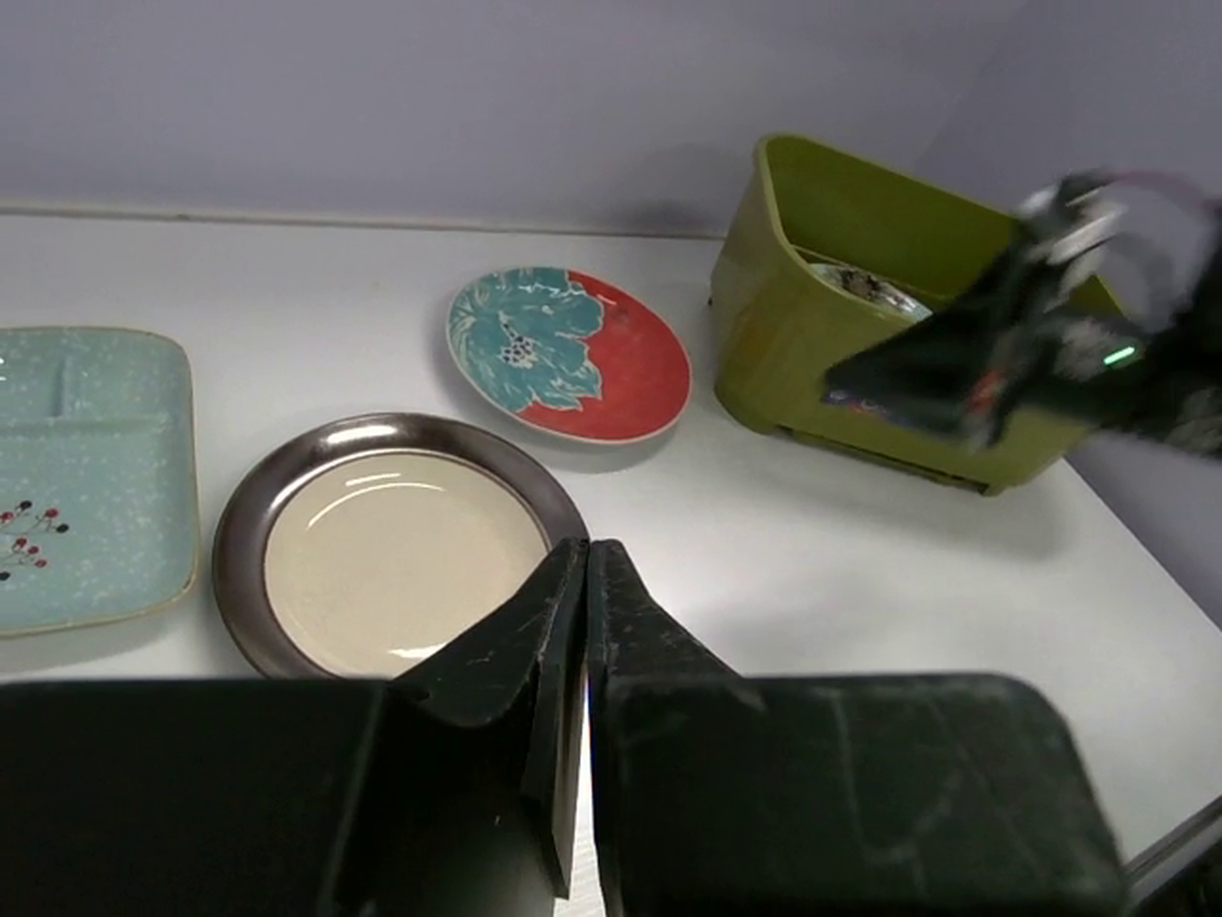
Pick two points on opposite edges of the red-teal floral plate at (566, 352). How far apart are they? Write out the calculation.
Physical size ≈ 20.8 cm
Edge pixels: (450, 314), (687, 393)
Size in pixels = √((687 - 450)² + (393 - 314)²) = 250 px
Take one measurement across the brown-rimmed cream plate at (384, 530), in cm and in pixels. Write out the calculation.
Physical size ≈ 21.1 cm
Edge pixels: (234, 635), (508, 444)
Size in pixels = √((508 - 234)² + (635 - 444)²) = 334 px
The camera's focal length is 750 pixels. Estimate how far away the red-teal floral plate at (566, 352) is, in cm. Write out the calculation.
Distance from the camera = focal length × physical size / size in pixels = 750 × 20.8 / 250 = 62.4 cm
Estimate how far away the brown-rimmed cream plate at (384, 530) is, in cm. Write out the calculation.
Distance from the camera = focal length × physical size / size in pixels = 750 × 21.1 / 334 = 47.4 cm
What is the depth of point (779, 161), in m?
0.720
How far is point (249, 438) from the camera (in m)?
0.493
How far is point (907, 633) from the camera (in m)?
0.578
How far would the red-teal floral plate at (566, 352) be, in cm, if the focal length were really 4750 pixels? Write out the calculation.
Distance from the camera = focal length × physical size / size in pixels = 4750 × 20.8 / 250 = 395.2 cm
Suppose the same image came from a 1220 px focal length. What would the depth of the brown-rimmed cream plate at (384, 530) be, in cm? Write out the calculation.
Distance from the camera = focal length × physical size / size in pixels = 1220 × 21.1 / 334 = 77.1 cm
